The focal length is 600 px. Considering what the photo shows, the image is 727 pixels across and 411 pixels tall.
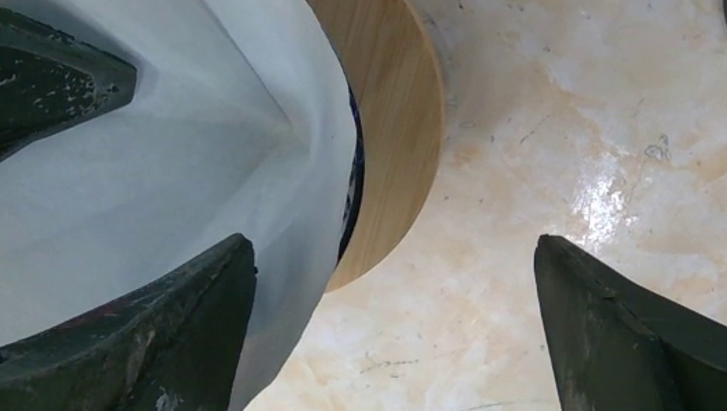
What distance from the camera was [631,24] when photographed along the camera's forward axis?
0.249m

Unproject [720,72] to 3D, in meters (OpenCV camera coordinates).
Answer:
(0.157, -0.058, 0.246)

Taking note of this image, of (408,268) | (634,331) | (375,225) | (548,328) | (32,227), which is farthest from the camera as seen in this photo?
(408,268)

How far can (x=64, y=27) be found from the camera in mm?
139

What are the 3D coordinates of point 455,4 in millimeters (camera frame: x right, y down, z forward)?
(42, -91, 264)

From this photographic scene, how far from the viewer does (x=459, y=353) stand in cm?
31.1

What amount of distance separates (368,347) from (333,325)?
0.022 meters

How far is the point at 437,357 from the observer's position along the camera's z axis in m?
0.314

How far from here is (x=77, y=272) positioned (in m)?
0.159

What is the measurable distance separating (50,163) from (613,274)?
0.135m

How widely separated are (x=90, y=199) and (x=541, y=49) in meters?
0.193

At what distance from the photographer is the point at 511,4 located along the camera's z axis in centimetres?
25.8

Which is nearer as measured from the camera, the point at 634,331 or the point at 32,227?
the point at 634,331

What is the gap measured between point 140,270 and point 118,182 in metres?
0.023

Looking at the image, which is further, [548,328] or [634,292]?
[548,328]

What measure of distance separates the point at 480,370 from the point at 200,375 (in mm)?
223

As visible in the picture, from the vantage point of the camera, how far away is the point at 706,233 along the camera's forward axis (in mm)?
267

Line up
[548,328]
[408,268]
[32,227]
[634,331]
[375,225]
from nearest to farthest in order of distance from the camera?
[634,331], [548,328], [32,227], [375,225], [408,268]

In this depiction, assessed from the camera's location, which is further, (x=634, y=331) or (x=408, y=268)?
(x=408, y=268)

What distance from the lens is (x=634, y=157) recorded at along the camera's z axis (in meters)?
0.265

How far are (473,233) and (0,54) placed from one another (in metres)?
0.217

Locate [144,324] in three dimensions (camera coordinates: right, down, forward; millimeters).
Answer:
(-32, 17, 92)

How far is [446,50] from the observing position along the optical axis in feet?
0.886
